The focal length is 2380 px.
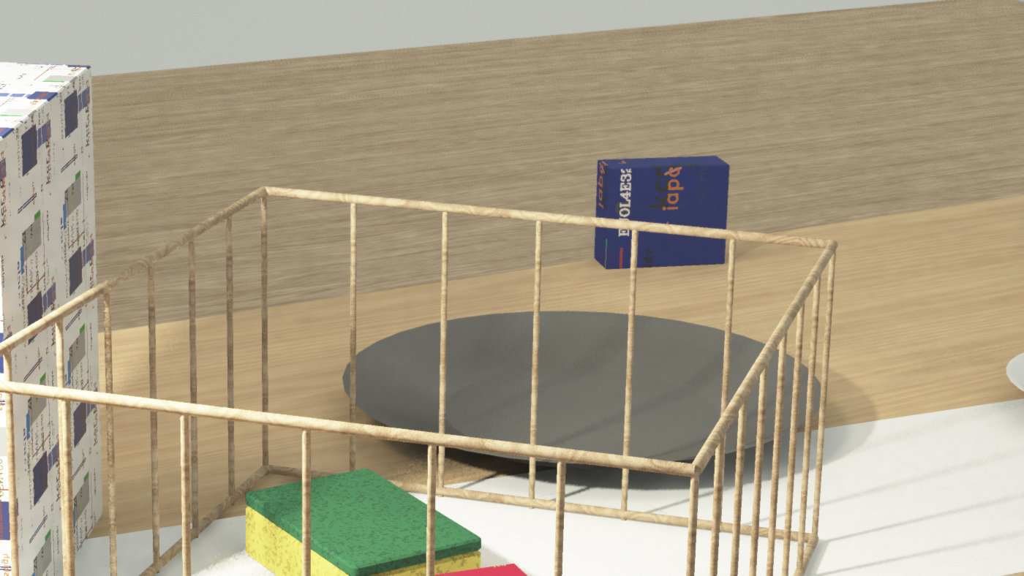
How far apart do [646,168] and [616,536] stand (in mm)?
492

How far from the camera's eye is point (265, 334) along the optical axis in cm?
120.6

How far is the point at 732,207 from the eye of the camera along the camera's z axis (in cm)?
468.1

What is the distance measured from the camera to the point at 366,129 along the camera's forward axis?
5.282 metres

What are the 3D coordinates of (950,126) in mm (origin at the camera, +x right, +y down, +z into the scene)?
(1009, -373, 5468)

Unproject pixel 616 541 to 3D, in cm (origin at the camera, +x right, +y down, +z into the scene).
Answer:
(5.1, 12.3, 115.3)

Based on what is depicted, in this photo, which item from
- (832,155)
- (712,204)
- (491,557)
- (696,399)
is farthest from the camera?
(832,155)

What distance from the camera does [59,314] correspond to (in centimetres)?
97.3

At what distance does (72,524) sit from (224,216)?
272mm

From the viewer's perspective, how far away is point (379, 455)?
126.1 cm

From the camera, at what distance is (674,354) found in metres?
1.401

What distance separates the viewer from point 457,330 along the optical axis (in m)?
1.411

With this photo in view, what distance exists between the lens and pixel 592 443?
127.3 centimetres

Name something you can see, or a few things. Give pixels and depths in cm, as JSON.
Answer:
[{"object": "box", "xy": [661, 202], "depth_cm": 161.5}, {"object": "sponge", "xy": [353, 530], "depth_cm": 107.4}]

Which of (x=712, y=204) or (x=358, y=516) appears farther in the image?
(x=712, y=204)

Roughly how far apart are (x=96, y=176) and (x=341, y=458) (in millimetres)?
3641

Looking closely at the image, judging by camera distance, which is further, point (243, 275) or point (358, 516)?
point (243, 275)

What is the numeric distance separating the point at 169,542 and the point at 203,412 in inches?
11.39
